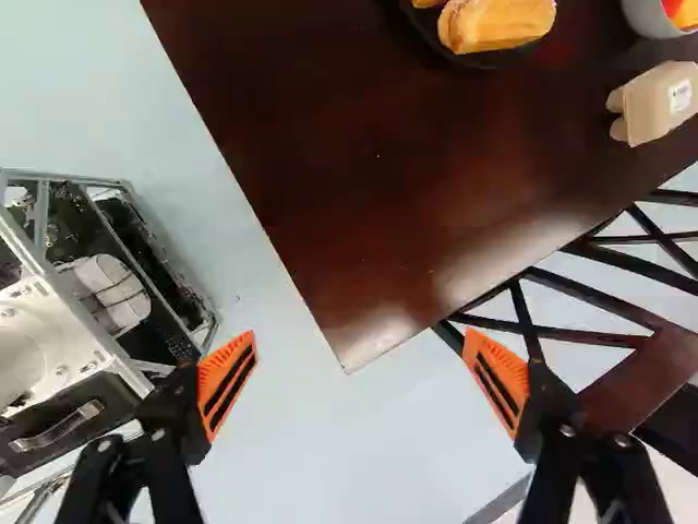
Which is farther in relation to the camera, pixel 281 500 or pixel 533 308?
pixel 533 308

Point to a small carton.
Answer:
(660, 104)

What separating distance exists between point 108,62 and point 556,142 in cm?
113.0

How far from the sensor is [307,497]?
1369mm

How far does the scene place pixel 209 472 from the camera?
1.16 m

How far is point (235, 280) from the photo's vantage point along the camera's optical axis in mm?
985

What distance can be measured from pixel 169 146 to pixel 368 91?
81.6 cm

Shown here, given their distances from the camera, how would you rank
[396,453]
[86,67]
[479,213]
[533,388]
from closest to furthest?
1. [533,388]
2. [479,213]
3. [86,67]
4. [396,453]

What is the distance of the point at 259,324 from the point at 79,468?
3.349 ft

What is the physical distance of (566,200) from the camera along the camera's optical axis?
1.380 ft

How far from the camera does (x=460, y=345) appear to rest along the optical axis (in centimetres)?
58.4

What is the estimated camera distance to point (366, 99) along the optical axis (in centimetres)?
29.4

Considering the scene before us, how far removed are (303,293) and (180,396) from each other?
0.713 feet

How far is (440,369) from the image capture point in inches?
55.58

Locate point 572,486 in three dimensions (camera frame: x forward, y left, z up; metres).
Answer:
(0.085, -0.071, -0.071)

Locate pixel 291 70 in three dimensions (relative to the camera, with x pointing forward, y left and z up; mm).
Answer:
(265, 69, 210)

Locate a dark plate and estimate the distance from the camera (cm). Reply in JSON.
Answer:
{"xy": [462, 60], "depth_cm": 29.8}

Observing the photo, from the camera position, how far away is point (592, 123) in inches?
15.74

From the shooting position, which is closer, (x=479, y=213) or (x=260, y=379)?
(x=479, y=213)

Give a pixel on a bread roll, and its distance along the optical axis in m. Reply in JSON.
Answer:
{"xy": [500, 21], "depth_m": 0.261}
